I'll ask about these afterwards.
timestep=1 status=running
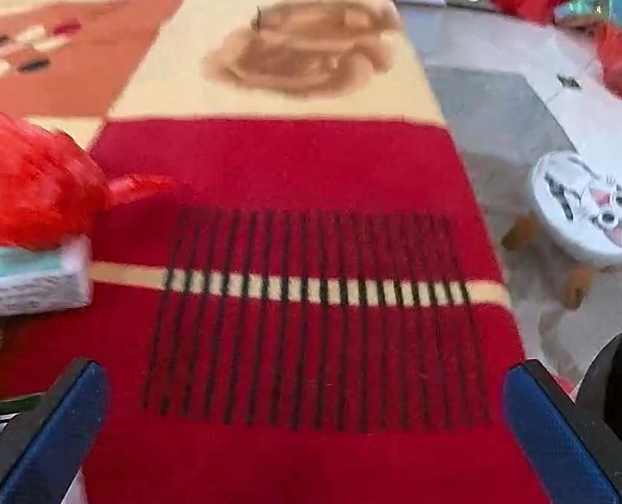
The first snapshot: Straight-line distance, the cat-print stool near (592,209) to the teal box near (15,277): 826 mm.
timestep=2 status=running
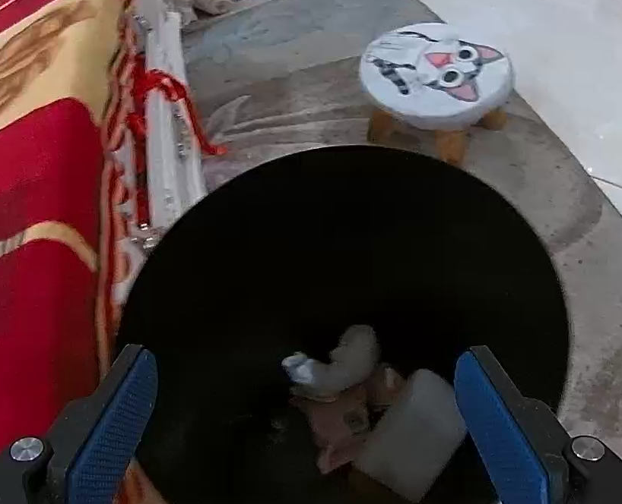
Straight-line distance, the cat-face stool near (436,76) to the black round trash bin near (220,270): 593 mm.
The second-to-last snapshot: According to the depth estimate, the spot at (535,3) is 1641 mm from the camera.
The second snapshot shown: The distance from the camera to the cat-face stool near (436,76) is 706 mm.
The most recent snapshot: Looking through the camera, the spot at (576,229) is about 701 mm away.
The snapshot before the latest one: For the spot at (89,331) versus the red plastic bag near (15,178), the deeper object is the spot at (89,331).
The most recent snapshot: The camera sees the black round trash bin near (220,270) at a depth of 259 mm.
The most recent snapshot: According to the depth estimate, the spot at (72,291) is 228 mm from the camera.
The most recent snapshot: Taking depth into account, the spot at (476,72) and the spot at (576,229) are 310 mm apart.
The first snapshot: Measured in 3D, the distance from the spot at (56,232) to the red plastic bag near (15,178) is 27 mm.
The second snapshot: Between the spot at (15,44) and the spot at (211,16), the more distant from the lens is the spot at (211,16).
